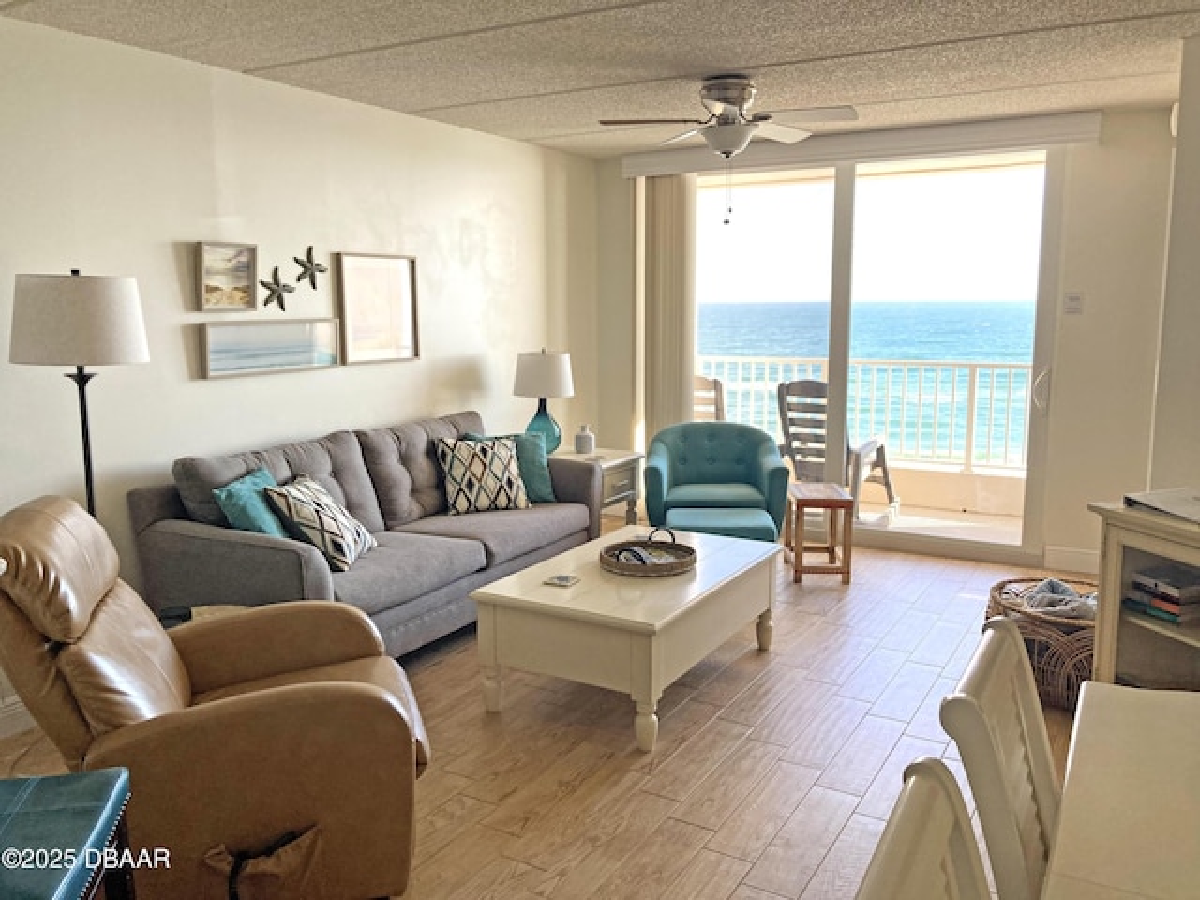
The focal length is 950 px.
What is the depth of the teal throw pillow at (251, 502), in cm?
344.9
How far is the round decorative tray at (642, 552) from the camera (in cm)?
357.0
